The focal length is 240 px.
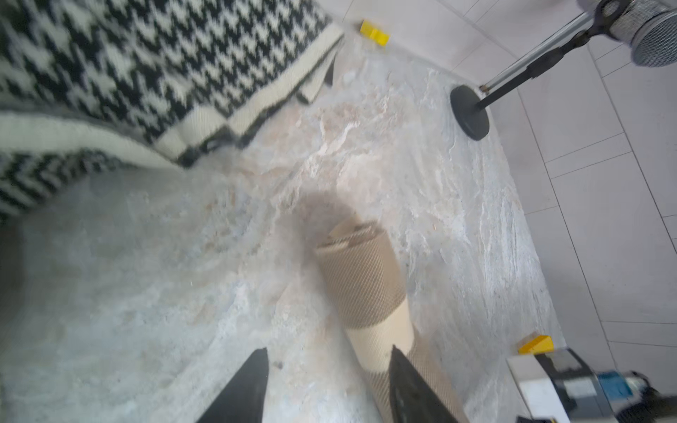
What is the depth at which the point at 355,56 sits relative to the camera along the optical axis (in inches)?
13.88

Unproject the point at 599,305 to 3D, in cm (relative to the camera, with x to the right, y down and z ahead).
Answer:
(56.1, 16.8, 49.2)

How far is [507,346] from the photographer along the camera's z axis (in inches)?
14.46

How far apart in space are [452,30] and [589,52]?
304mm

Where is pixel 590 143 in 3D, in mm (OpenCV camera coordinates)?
(541, -148, 492)

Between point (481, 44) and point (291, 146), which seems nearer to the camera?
point (291, 146)

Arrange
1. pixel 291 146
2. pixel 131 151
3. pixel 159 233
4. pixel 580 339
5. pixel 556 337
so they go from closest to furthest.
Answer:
pixel 131 151 → pixel 159 233 → pixel 291 146 → pixel 556 337 → pixel 580 339

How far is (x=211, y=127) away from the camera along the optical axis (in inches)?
6.62

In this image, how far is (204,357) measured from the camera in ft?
0.561

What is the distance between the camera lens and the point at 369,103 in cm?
34.2

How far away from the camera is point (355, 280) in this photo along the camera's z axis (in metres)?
0.185

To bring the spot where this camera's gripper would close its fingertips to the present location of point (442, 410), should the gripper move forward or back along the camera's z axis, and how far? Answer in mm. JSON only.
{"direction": "back", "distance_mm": 33}

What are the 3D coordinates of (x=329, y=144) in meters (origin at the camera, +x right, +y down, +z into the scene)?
(-0.002, -0.083, 0.283)

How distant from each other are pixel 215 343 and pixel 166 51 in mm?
221

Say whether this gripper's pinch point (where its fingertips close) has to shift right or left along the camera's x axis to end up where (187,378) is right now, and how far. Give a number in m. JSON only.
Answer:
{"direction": "left", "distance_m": 0.099}

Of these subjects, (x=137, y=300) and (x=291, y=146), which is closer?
(x=137, y=300)

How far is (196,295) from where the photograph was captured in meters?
0.178

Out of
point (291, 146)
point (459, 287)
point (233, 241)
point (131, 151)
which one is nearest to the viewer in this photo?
point (131, 151)

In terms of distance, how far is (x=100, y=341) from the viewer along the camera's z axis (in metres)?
0.147

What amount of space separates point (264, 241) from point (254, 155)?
8.0 cm

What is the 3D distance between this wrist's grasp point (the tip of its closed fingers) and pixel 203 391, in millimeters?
130

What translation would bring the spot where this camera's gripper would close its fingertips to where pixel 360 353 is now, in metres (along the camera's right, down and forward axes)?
(0.026, 0.057, 0.108)

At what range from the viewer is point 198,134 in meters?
0.167

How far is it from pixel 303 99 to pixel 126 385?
28.2cm

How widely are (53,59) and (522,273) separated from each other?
64.1 centimetres

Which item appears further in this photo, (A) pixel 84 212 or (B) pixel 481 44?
(B) pixel 481 44

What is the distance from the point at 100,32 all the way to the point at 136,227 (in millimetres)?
114
